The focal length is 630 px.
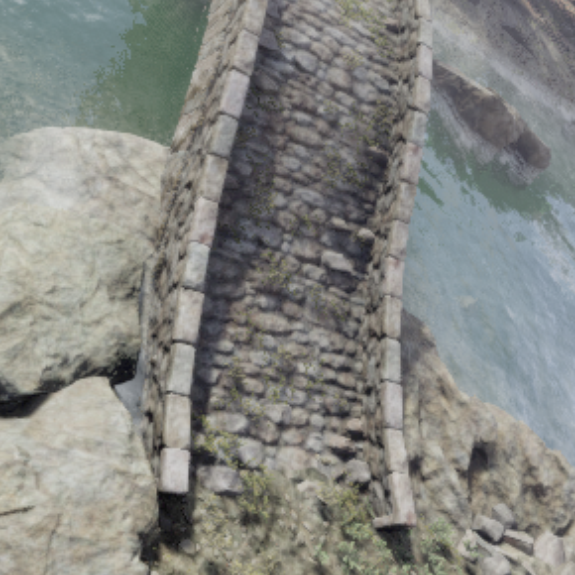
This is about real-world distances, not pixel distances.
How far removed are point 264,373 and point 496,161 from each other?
1681cm

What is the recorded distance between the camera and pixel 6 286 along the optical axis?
7.74 meters

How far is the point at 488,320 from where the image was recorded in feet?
60.4

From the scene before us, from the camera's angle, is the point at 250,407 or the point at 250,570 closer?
the point at 250,570

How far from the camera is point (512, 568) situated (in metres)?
11.5

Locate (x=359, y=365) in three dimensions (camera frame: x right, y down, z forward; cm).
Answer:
(119, 128, 1119)

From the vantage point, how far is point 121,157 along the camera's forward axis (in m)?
10.6

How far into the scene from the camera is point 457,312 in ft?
57.3

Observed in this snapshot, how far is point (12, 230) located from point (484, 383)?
40.6 ft

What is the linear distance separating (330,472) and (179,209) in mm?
4661

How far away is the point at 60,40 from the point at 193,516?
10.1 m

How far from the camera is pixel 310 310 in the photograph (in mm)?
10870

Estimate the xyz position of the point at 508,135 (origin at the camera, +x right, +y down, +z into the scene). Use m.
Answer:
(7.51, -5.30, 21.98)

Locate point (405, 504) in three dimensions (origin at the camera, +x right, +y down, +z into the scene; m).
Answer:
(1.67, 3.09, 9.80)

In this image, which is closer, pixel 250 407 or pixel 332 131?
pixel 250 407

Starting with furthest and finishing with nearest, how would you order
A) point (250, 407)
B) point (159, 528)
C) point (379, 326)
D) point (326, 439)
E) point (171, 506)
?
point (379, 326) > point (326, 439) > point (250, 407) > point (171, 506) > point (159, 528)

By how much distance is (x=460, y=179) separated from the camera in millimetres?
22144

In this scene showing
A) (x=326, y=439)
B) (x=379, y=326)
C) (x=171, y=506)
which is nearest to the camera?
(x=171, y=506)

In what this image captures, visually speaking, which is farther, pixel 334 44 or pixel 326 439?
pixel 334 44

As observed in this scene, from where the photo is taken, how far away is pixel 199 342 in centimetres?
949

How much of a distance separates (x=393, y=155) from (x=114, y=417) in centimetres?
710

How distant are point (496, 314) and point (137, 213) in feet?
40.2

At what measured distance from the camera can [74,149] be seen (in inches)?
401
